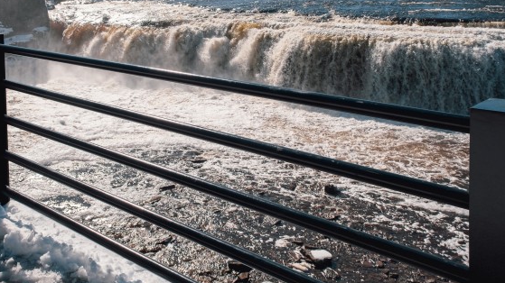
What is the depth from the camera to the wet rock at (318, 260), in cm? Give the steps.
Opposite edges: (304, 257), (333, 257)
True size across the view ≈ 29.3 cm
Size in pixels = 333 - 304 = 29 px
Focal length ≈ 560 px
Distance from the camera = focal length · true size / size in pixels = 560 · 29.3 / 29 = 565.8 cm
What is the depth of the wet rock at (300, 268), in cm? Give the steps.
Opposite edges: (289, 264), (311, 269)
True size across the view ≈ 22.3 cm
Size in pixels = √((311 - 289)² + (269 - 264)²) = 23 px
Distance from the camera = focal length · true size / size in pixels = 560 · 22.3 / 23 = 543.0 cm
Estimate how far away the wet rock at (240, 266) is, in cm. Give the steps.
Opposite edges: (226, 262), (250, 271)
True size across the view ≈ 24.4 cm
Size in pixels = √((250 - 226)² + (271 - 262)²) = 26 px
Distance from the camera = focal length · true size / size in pixels = 560 · 24.4 / 26 = 525.5 cm
